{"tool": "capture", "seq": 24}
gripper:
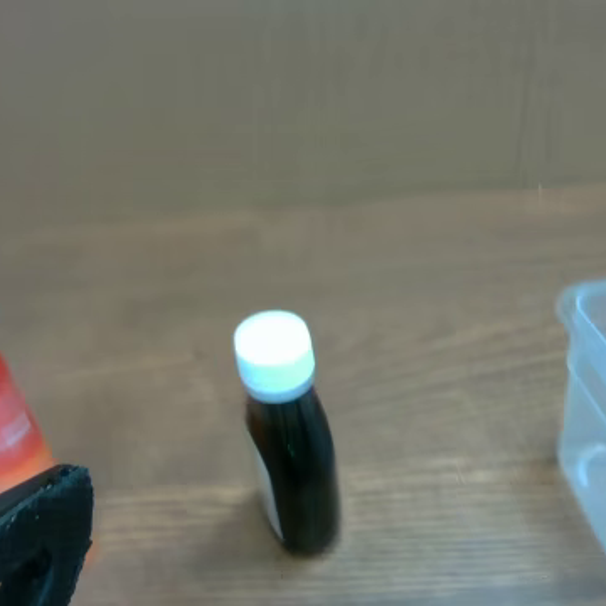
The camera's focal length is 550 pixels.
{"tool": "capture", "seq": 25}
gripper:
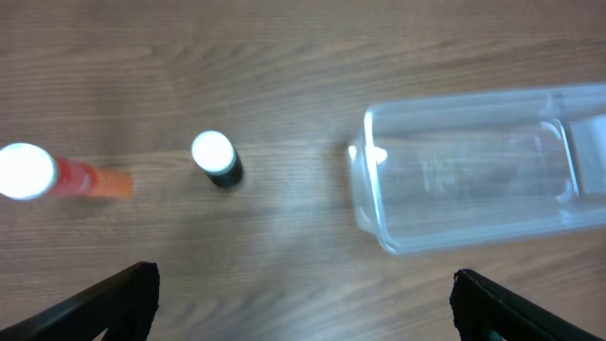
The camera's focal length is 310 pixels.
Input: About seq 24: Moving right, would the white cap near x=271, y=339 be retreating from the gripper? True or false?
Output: false
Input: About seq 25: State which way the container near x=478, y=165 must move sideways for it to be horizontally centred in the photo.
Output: left
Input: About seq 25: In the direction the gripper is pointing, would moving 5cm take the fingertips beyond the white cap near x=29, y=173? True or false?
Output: false
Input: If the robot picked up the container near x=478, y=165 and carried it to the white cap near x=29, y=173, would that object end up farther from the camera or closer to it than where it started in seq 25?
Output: closer
